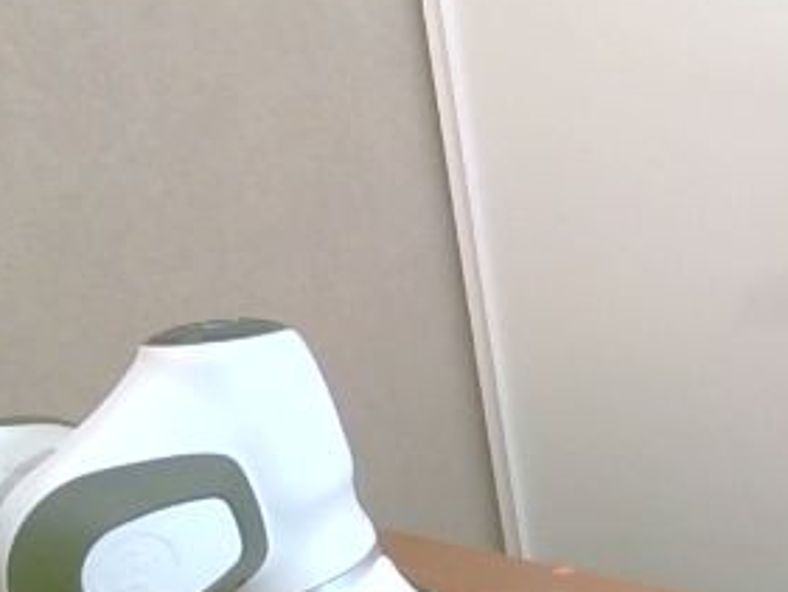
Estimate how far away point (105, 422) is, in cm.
49.5
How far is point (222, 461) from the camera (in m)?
0.497
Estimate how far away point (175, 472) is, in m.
0.482
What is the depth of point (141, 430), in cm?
49.0
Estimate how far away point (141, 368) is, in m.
0.513
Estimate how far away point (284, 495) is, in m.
0.525
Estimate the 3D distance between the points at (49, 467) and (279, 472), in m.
0.098
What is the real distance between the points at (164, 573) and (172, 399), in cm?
7.8
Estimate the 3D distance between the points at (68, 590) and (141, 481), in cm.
5.3
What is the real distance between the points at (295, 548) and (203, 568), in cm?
5.7
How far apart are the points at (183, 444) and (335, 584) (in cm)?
10.3
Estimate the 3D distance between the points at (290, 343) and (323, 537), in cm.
9.5
